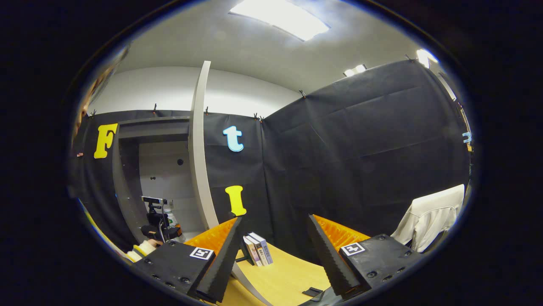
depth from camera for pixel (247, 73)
About 1306 mm
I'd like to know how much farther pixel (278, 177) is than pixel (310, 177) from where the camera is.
About 176 mm
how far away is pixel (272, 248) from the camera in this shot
About 599 mm
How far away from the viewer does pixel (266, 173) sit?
About 1021 mm
